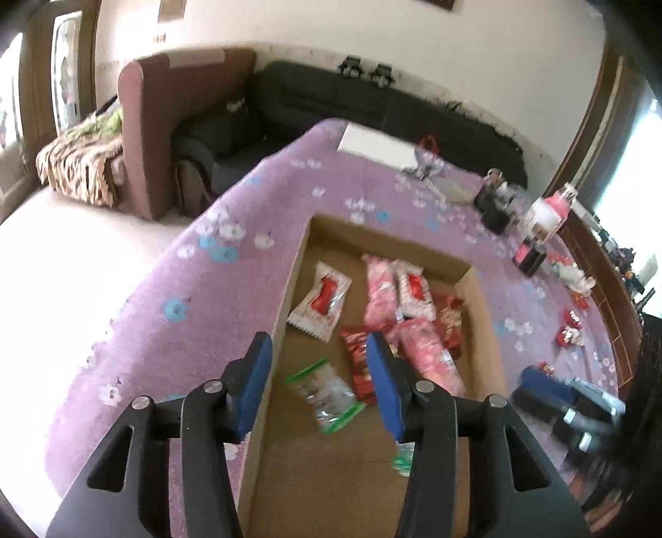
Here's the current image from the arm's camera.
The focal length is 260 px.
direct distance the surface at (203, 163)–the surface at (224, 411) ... 123.1 centimeters
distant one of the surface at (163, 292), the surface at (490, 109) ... the surface at (490, 109)
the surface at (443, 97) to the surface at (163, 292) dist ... 177.2 centimeters
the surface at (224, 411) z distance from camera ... 6.7 centimeters
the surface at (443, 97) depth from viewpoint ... 119.9 centimeters
